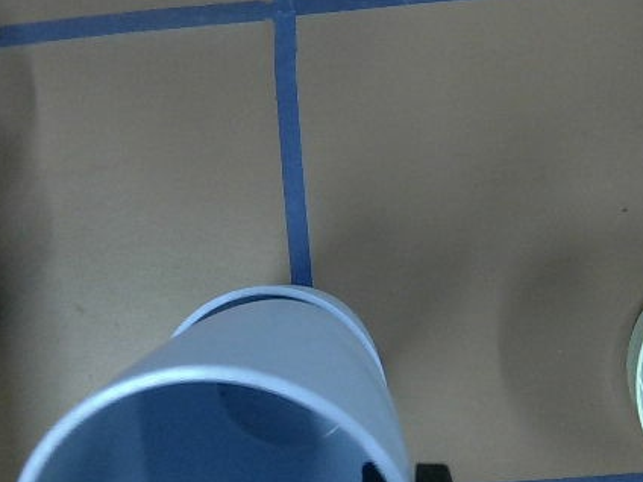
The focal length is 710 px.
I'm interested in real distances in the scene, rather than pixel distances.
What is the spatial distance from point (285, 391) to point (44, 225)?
0.816 feet

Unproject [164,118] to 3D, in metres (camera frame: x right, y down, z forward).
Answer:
(-0.074, -0.058, 0.341)

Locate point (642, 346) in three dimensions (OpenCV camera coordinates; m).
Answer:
(0.131, 0.043, 0.282)

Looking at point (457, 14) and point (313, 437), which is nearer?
point (313, 437)

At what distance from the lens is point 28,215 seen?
346 mm

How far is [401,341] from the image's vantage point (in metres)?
0.334

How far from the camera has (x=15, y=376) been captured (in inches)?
13.73

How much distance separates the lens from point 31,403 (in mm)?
348

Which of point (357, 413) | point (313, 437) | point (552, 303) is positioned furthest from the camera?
point (552, 303)

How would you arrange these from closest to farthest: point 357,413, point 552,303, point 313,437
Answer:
point 357,413 → point 313,437 → point 552,303

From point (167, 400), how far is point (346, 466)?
0.199ft

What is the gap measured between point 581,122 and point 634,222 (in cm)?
5.3

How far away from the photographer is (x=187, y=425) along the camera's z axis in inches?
8.54

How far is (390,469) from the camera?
13.4 cm

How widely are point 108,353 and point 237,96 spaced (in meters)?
0.139

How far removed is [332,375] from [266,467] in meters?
0.087

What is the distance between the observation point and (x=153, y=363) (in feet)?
0.488

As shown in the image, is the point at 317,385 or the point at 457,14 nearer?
the point at 317,385

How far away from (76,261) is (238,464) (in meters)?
0.162

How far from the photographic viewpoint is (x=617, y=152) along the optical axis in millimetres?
323

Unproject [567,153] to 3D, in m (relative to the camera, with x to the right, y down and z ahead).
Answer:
(0.115, -0.041, 0.325)

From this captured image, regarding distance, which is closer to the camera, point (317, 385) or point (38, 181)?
point (317, 385)

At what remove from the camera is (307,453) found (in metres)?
0.240
